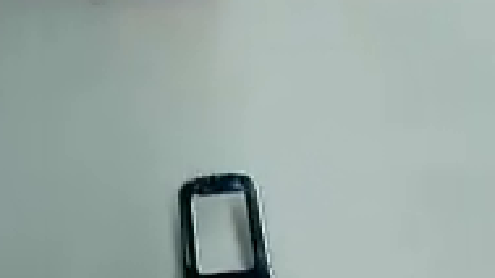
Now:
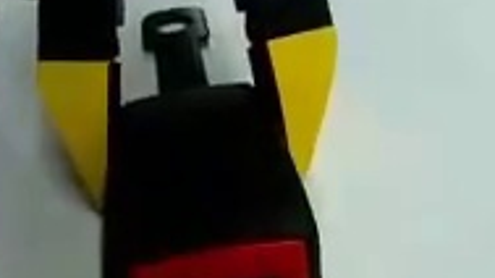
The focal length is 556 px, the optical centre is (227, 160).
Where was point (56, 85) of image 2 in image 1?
out of view
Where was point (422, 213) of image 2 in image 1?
out of view
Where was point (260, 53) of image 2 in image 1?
out of view
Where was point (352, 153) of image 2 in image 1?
out of view
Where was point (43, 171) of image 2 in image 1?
out of view
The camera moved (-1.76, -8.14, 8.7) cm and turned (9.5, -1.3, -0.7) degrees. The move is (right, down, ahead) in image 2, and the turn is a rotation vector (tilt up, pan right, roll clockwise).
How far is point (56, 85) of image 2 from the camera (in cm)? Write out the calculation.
Match in image 1: out of view, so can't triangulate
Depth by eye ≈ 15.1 cm
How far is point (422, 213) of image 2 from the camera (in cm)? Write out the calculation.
Match in image 1: out of view, so can't triangulate
Depth by eye ≈ 16.4 cm
